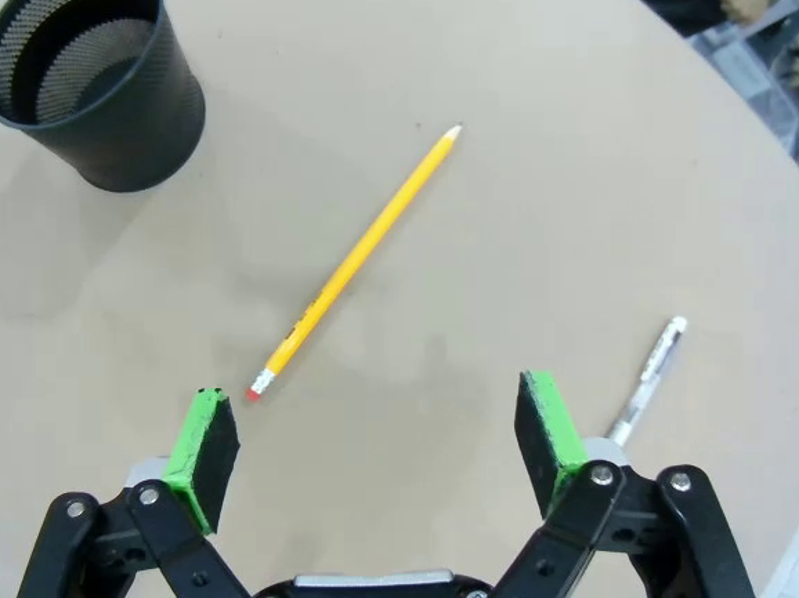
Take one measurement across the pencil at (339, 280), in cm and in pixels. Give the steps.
Actual size ≈ 18.0 cm
Edge pixels: (249, 399), (458, 126)
Size in the image = √((458 − 249)² + (399 − 126)²) = 344 px
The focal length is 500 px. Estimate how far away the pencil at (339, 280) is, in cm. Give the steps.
Distance from the camera = focal length × actual size / size in the image = 500 × 18.0 / 344 = 26.2 cm
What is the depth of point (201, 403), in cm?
12.1
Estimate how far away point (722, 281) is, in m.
0.286
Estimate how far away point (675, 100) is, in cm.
29.3
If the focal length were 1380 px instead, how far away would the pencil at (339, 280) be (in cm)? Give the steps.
Distance from the camera = focal length × actual size / size in the image = 1380 × 18.0 / 344 = 72.2 cm
